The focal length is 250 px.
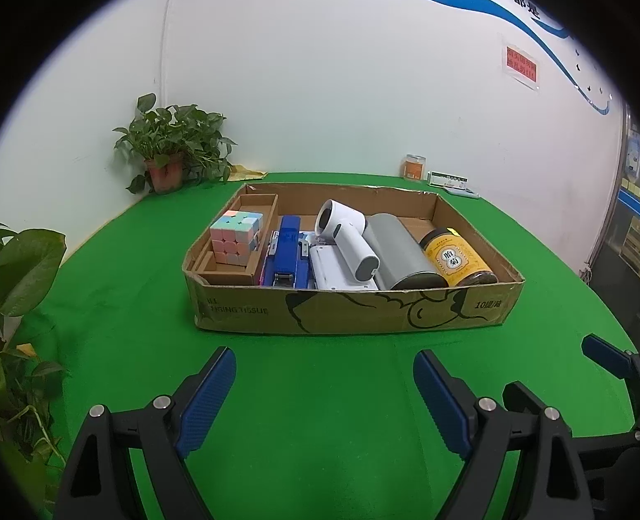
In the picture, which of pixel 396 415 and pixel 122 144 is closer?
pixel 396 415

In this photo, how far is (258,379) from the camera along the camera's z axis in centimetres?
22.7

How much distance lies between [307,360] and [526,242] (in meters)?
0.674

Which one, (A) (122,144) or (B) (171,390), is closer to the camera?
(B) (171,390)

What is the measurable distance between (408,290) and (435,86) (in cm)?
98.3

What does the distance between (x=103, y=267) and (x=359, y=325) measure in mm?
522

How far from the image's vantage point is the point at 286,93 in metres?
0.805

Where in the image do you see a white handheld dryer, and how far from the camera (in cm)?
(347, 237), 29.1 cm

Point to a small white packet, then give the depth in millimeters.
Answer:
[448,180], 887 millimeters

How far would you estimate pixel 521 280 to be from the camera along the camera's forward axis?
0.833ft

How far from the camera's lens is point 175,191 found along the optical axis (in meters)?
0.818

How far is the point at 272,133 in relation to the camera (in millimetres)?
890

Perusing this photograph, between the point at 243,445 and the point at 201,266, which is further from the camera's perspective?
the point at 201,266

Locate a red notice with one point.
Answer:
(521, 66)

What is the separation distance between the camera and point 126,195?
72.3 cm

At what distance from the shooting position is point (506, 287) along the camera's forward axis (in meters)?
0.249

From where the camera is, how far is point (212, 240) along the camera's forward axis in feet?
1.010

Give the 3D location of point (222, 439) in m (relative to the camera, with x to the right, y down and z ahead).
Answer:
(-0.086, 0.154, 0.170)

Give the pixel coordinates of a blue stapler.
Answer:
(287, 254)

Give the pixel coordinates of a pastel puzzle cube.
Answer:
(236, 237)

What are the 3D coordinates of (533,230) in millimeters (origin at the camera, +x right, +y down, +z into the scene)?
(1273, -205, 1125)

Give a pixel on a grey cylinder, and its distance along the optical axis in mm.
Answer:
(400, 254), 275 mm

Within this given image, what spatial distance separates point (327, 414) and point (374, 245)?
0.202 metres
